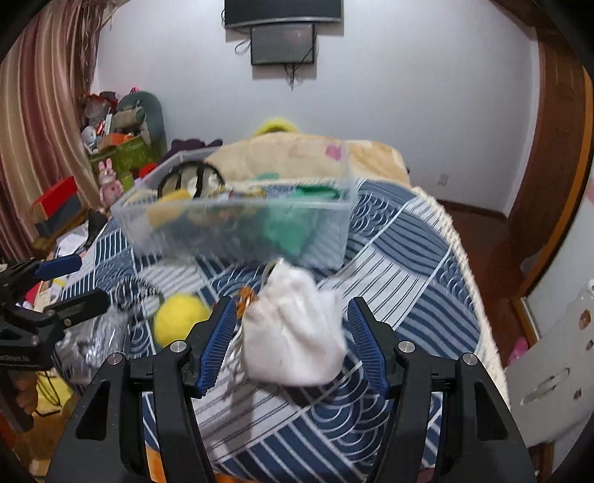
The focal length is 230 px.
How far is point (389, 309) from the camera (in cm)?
16.8
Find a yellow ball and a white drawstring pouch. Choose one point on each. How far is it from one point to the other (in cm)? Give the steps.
Yellow ball: pixel (180, 319), depth ≈ 13.7 cm
White drawstring pouch: pixel (293, 334), depth ≈ 11.8 cm
Difference across the image ≈ 7.6 cm
Depth difference = 13.7 − 11.8 = 1.9 cm
Distance = √(difference across the image² + depth difference²) = √(7.6² + 1.9²) = 7.8 cm
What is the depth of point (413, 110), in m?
1.171
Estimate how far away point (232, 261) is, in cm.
22.5
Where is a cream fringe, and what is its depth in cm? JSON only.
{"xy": [467, 267], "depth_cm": 19.6}
